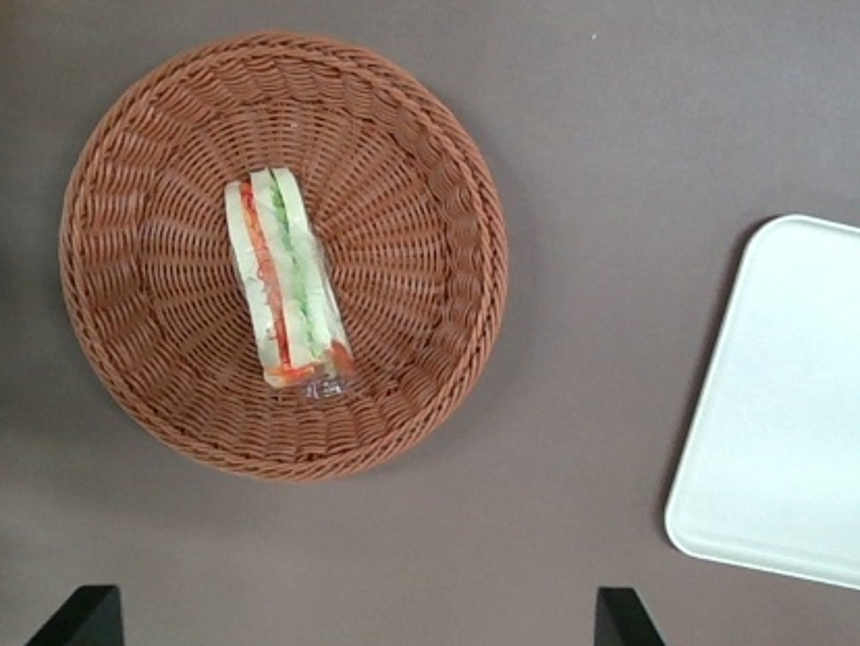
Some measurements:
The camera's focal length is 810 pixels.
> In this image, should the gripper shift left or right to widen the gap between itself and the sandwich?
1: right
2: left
1
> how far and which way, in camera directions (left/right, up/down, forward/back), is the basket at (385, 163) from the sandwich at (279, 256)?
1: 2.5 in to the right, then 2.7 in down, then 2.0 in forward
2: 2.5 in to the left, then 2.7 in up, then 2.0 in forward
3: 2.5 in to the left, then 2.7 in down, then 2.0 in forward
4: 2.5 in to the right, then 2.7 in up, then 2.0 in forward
4
